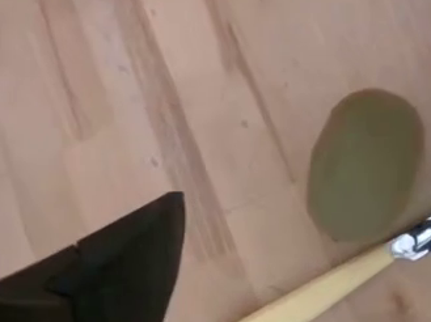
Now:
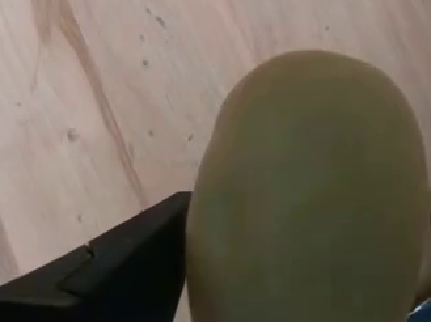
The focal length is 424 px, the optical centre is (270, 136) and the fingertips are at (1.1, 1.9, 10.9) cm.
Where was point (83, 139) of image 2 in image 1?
[251, 126]
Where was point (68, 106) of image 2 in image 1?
[242, 108]
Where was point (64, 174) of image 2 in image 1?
[240, 145]
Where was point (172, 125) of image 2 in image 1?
[301, 118]
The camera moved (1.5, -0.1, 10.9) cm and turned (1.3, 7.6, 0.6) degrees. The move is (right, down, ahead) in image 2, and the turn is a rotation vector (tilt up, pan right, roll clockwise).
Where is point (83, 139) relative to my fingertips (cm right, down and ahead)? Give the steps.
Match in image 1: (251, 126)
Lens distortion: small
Corrected for the turn = (251, 126) rotated by (-1.3, -7.6, -0.6) degrees = (194, 136)
Parallax in x = 194 - 83 = 111 px
Pixels from centre = 194 - 270 = -76 px
Depth = (focal length × move right - pixels from centre × move ahead) / parallax = (424 × 1.5 - (-76) × 10.9) / 111 = (636 - (-828.4)) / 111 = 1464.4 / 111 = 13.2 cm
Right of the camera = (x - centre x) × depth / focal length = (83 - 270) × 13.2 / 424 = -5.8 cm
Down from the camera = (y - centre y) × depth / focal length = (139 - 136) × 13.2 / 424 = 0.1 cm
From the fingertips = (right, down, depth) - fingertips = (-5.8, 0.1, 13.2) - (1.1, 1.9, 10.9) = (-6.9, -1.8, 2.3) cm
Is that point where the fingertips would close? no
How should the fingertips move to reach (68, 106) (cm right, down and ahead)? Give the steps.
Match in image 1: (242, 108)
Lens distortion: small
Corrected for the turn = (242, 108) rotated by (-1.3, -7.6, -0.6) degrees = (184, 118)
Parallax in x = 184 - 68 = 116 px
Pixels from centre = 184 - 270 = -86 px
Depth = (focal length × move right - pixels from centre × move ahead) / parallax = (424 × 1.5 - (-86) × 10.9) / 116 = (636 - (-937.4)) / 116 = 1573.4 / 116 = 13.6 cm
Right of the camera = (x - centre x) × depth / focal length = (68 - 270) × 13.6 / 424 = -6.5 cm
Down from the camera = (y - centre y) × depth / focal length = (106 - 136) × 13.6 / 424 = -1.0 cm
From the fingertips = (right, down, depth) - fingertips = (-6.5, -1.0, 13.6) - (1.1, 1.9, 10.9) = (-7.6, -2.9, 2.7) cm
Is that point where the fingertips would close? no
